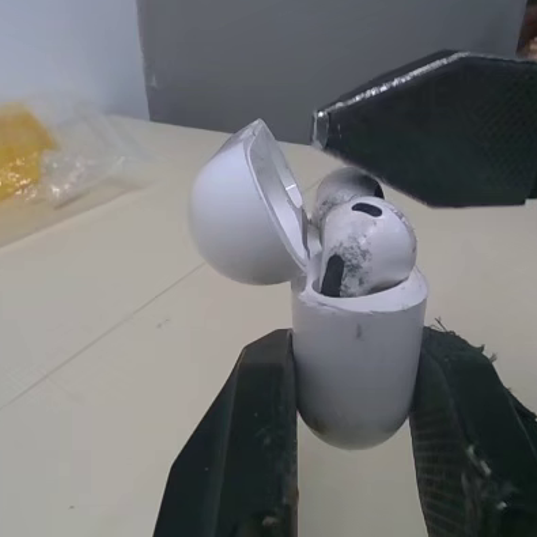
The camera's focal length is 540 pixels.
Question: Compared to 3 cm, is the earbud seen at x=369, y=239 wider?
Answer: No.

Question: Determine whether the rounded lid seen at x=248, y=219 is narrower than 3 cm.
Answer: Yes.

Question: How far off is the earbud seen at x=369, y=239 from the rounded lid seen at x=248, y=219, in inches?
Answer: Taking depth into account, the rounded lid seen at x=248, y=219 and the earbud seen at x=369, y=239 are 0.7 in apart.

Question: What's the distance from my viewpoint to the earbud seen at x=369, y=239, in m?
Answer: The camera is separated from the earbud seen at x=369, y=239 by 0.074 m.

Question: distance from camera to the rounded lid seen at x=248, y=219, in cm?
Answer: The rounded lid seen at x=248, y=219 appears at a camera distance of 7.2 cm.

